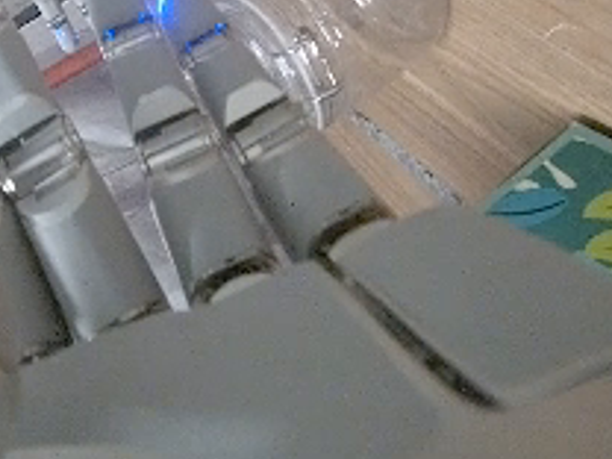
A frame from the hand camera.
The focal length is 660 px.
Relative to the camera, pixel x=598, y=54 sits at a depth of 10.8 inches.
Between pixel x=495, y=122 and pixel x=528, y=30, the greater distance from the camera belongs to pixel x=495, y=122.
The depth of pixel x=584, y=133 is 11.6 inches.
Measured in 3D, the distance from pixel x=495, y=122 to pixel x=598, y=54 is 3.1 inches.
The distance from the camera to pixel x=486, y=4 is 11.9 inches.
